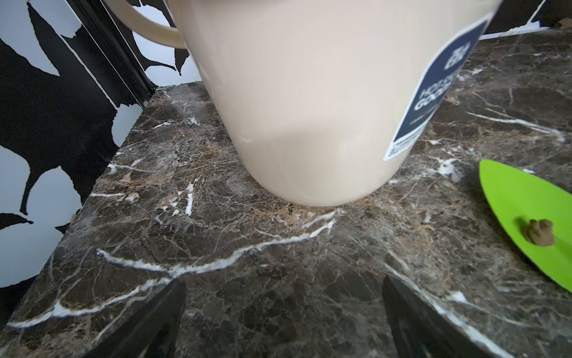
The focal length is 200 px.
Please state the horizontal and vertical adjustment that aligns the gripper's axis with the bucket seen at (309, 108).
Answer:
right: 0.013m and up: 0.071m
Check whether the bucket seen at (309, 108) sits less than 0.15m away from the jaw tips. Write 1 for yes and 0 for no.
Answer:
1
